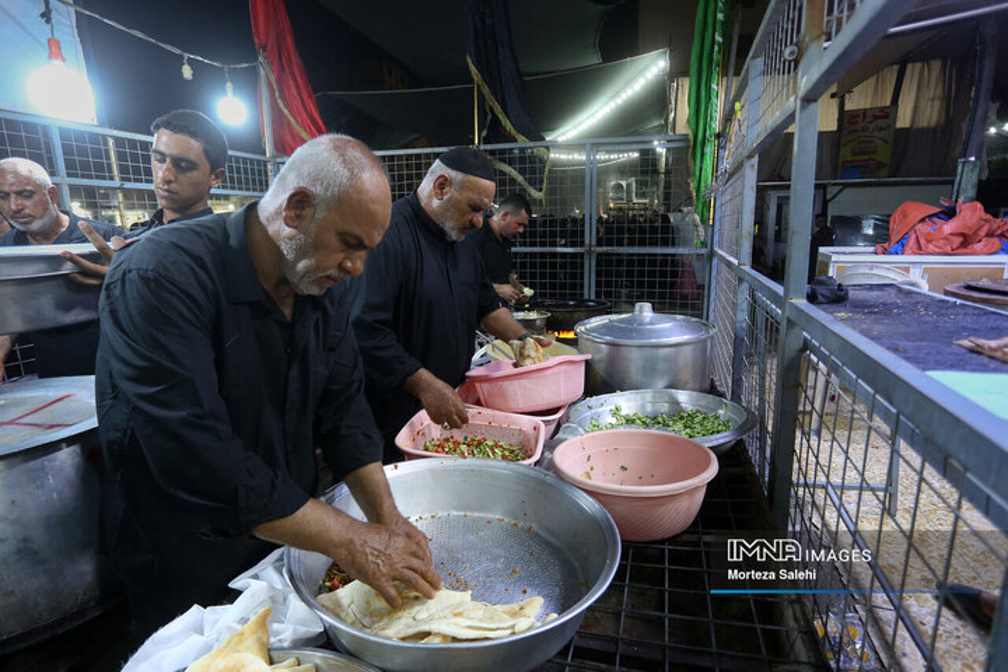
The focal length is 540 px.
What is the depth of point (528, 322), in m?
4.312
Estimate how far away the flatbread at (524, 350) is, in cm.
254.3
